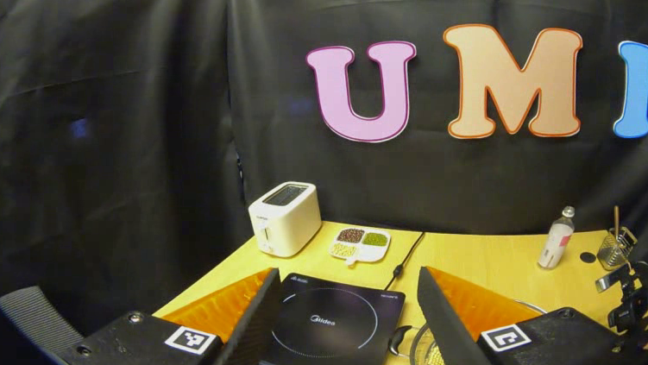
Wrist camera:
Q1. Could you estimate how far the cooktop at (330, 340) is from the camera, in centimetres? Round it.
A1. Depth: 40 cm.

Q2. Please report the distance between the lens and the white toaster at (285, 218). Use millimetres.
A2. Maybe 670 mm.

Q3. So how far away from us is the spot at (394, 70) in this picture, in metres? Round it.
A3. Depth: 0.57 m.

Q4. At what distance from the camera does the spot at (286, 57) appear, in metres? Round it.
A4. I'd estimate 0.69 m.

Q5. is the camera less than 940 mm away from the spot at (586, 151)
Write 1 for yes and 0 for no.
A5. 1

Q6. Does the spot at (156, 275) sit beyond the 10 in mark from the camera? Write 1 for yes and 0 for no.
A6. 1

